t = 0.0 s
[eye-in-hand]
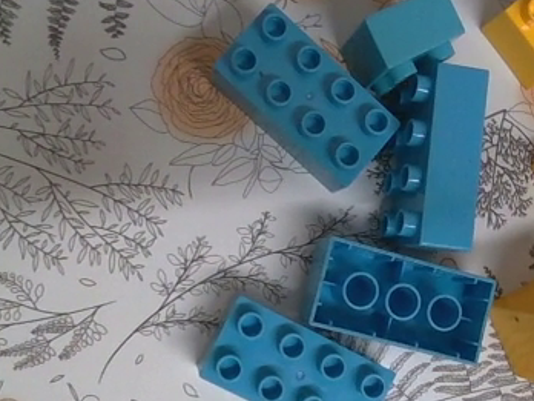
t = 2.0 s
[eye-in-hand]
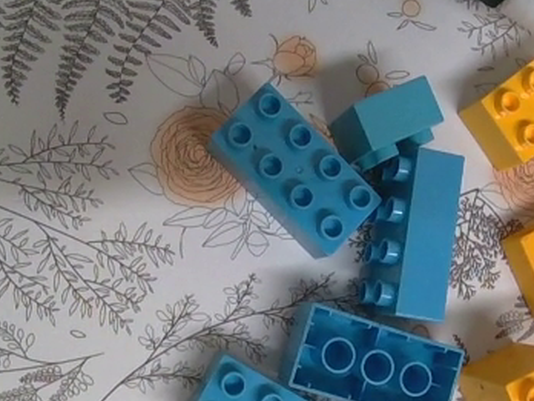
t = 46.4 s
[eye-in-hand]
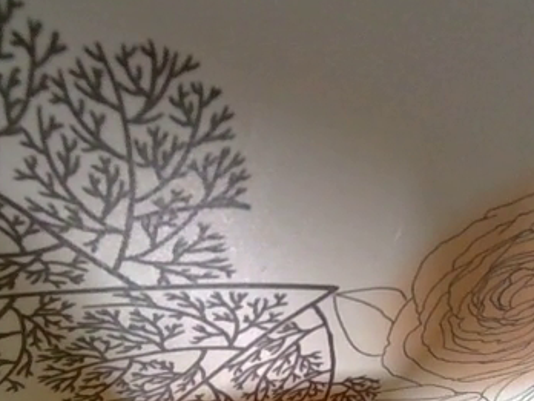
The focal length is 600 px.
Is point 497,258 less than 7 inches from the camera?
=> yes
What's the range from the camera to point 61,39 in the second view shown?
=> about 9.3 inches
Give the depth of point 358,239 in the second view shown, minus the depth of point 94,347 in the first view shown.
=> 1.4 inches
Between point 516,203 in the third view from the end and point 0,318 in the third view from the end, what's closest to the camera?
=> point 0,318 in the third view from the end
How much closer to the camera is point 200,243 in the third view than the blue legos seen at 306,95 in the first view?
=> 6.0 inches
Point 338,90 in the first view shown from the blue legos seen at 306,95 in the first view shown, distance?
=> about 0.5 inches
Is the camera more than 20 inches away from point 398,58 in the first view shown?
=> no
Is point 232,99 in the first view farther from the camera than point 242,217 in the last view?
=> yes
